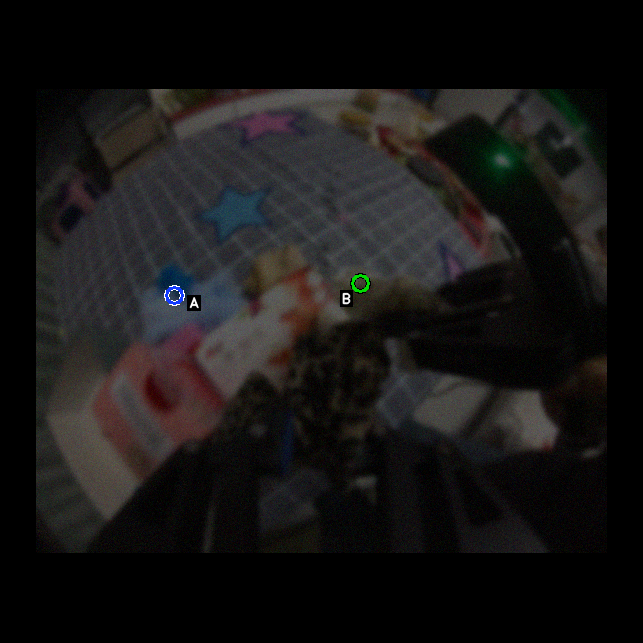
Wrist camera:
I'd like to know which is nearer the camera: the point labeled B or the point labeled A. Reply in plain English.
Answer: In the comparison between the point labeled B and the point labeled A, the closer to the camera is the point labeled B.
